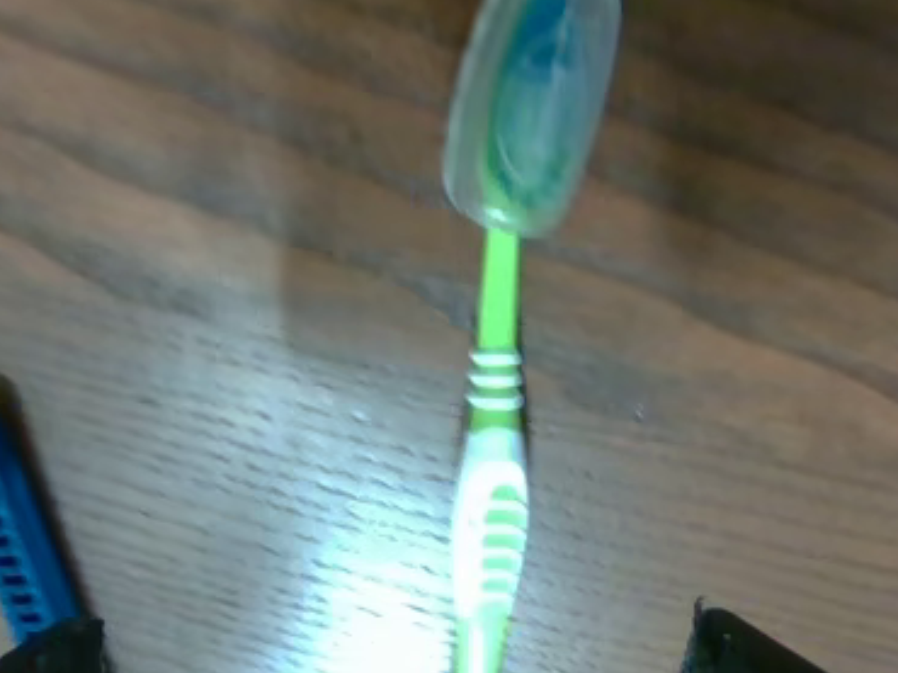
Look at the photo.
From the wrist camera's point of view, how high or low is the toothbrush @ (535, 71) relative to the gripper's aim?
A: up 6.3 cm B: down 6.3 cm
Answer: A
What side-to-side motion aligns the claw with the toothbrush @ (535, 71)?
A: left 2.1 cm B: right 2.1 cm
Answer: B
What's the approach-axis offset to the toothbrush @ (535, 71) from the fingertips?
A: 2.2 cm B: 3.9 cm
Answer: B
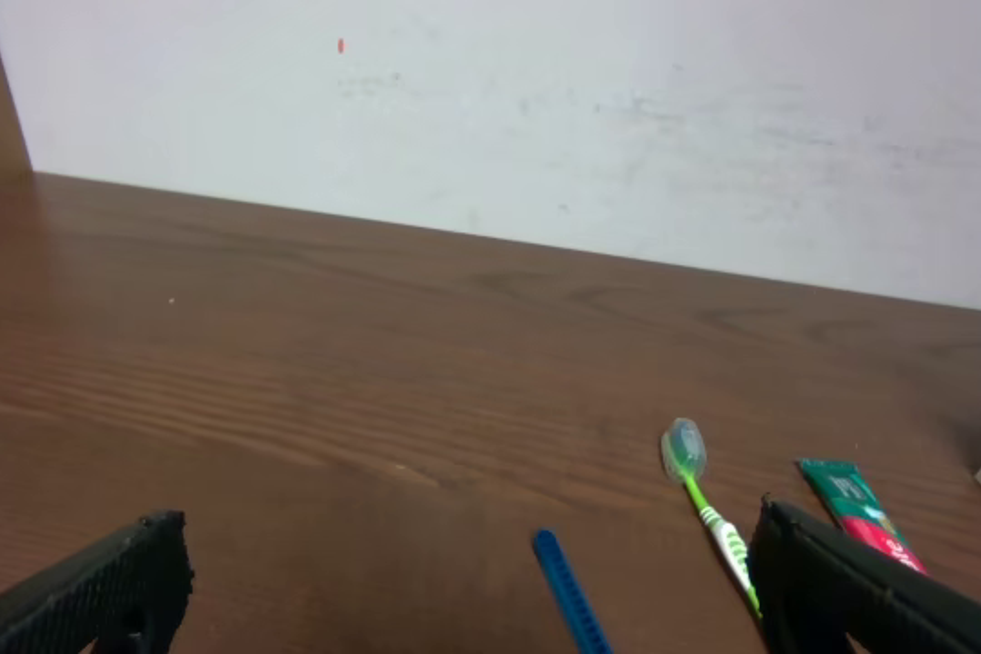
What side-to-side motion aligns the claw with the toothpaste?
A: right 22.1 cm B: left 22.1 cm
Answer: A
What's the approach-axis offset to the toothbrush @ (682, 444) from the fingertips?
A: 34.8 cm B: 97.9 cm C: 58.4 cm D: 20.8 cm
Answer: D
